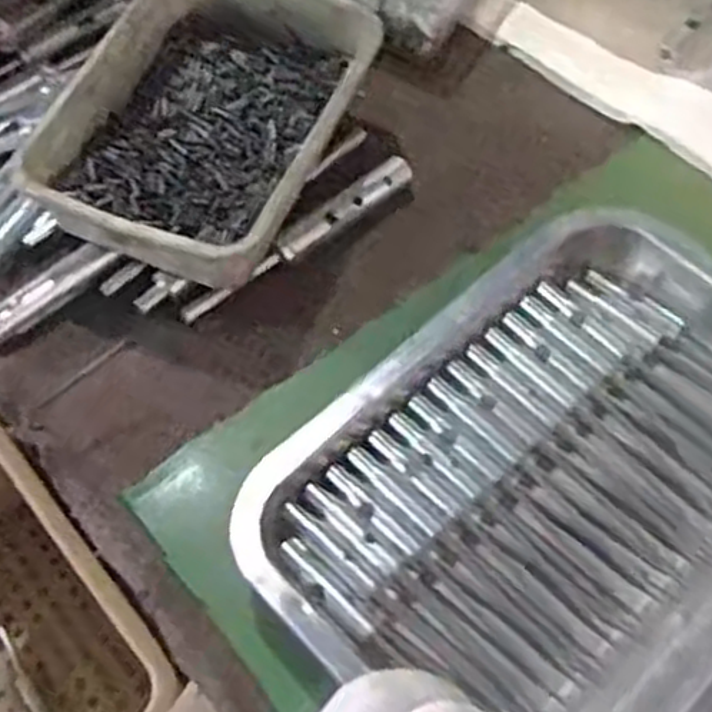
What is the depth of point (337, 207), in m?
0.493
